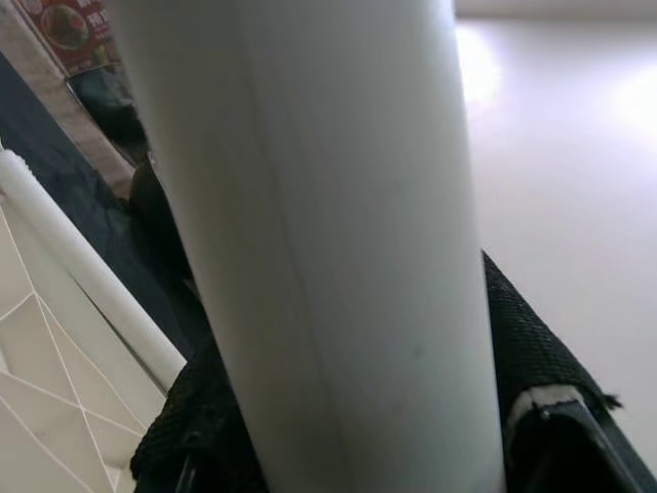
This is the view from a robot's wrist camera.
point (101,334) depth value (inches): 15.0
point (118,349) farther than point (342,27) by (inches): 13.6
range offset point (86,67) behind point (325,255) (inches): 37.3
camera range to point (525,371) (inches): 2.4
distance camera to point (211,406) (inches): 2.5
